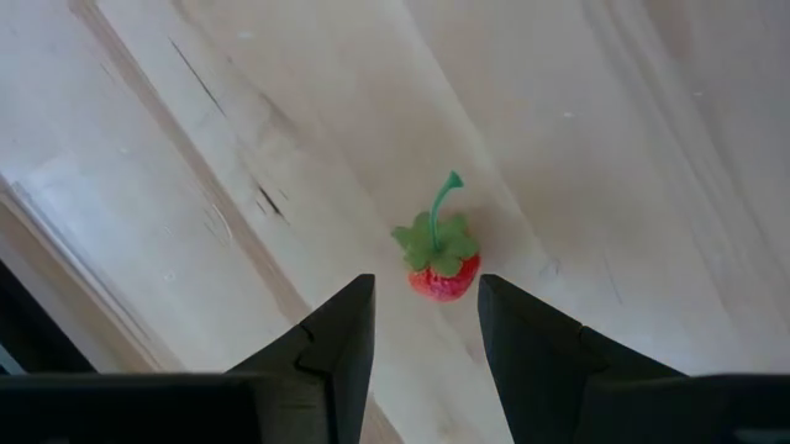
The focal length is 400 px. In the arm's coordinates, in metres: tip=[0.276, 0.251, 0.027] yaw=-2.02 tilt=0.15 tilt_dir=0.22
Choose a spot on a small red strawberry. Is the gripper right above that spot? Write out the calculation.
Small red strawberry: pixel (441, 262)
Going straight down, the gripper lands at: (435, 266)
Error right in the image ≈ 0.002 m
Error up in the image ≈ 0.001 m
Image right, in the arm's axes = (cos(yaw), sin(yaw)) = (cos(-2.02), sin(-2.02)) = (-0.434, -0.901)
Image up, in the arm's axes = (-sin(yaw), cos(yaw)) = (0.901, -0.434)
Move = error right · image right + error up · image up = 0.002 · (-0.434, -0.901) + 0.001 · (0.901, -0.434) = (0.000, -0.002) m
Goal = tip + move = (0.276, 0.251) + (0.000, -0.002) = (0.276, 0.249) m
Length of the move = √(0.000² + (-0.002)²) = 0.002 m
Lined up (within 0.02 m)? 0.002 < 0.02, so yes
